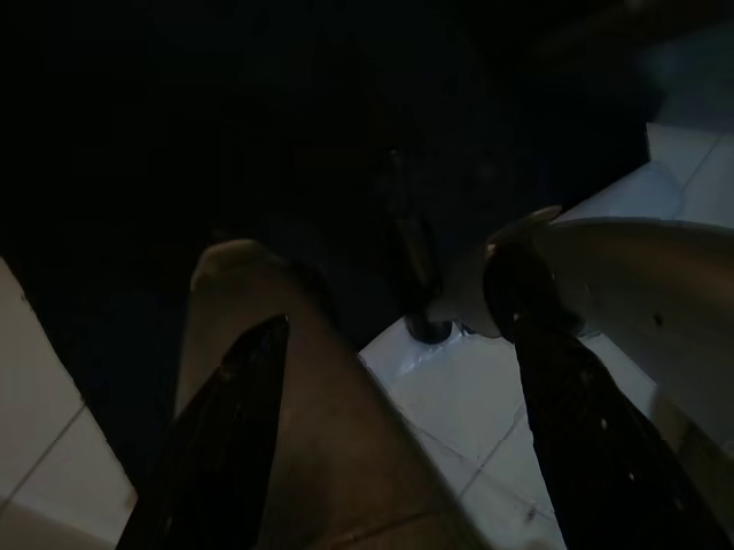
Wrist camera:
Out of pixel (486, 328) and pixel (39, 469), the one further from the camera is pixel (39, 469).
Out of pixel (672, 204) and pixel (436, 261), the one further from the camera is pixel (672, 204).
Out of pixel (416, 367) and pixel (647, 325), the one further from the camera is pixel (416, 367).
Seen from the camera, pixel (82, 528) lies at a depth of 57 cm.
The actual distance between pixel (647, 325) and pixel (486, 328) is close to 19 cm.
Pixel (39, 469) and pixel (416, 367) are 48 cm apart.
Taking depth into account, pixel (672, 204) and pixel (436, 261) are 45 cm apart.
